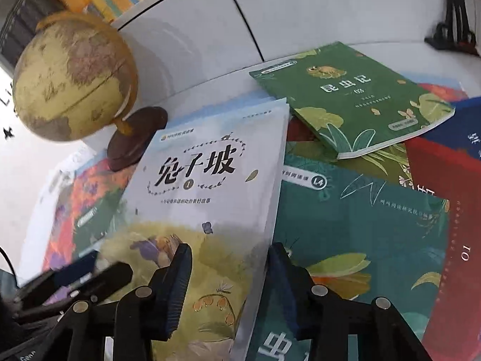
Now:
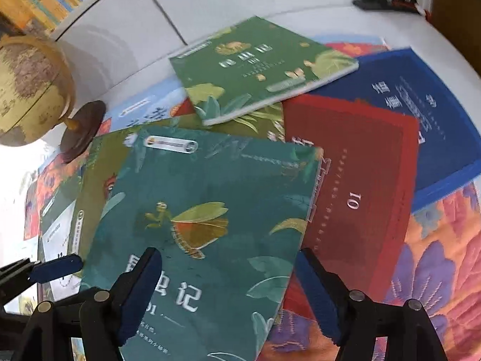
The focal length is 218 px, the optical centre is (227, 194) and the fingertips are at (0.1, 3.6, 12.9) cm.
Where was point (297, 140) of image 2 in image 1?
[421, 188]
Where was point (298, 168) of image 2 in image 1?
[432, 220]
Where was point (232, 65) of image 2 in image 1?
[335, 91]
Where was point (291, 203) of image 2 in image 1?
[427, 256]
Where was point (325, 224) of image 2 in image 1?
[446, 276]
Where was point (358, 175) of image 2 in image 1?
[469, 228]
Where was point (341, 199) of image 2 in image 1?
[457, 252]
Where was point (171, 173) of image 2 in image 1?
[295, 211]
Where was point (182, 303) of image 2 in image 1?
out of view
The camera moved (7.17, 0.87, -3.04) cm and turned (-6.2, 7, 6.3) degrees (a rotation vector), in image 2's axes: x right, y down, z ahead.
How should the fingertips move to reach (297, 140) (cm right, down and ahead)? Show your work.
Match in image 1: (421, 188)
Lens distortion: too large to triangulate
Depth by eye ≈ 15.8 cm
Right of the camera ≈ 5.4 cm
Down from the camera ≈ -4.1 cm
Offset = (right, down, depth) − fingertips = (5.4, -4.1, 15.8) − (0.1, 3.6, 12.9) = (5.3, -7.7, 2.9) cm
Is that point where the fingertips would close? no
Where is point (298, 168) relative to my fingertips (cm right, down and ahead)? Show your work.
Match in image 1: (432, 220)
Lens distortion: too large to triangulate
Depth by eye ≈ 13.5 cm
Right of the camera ≈ 4.6 cm
Down from the camera ≈ -1.7 cm
Offset = (right, down, depth) − fingertips = (4.6, -1.7, 13.5) − (0.1, 3.6, 12.9) = (4.5, -5.3, 0.6) cm
Is that point where the fingertips would close? no
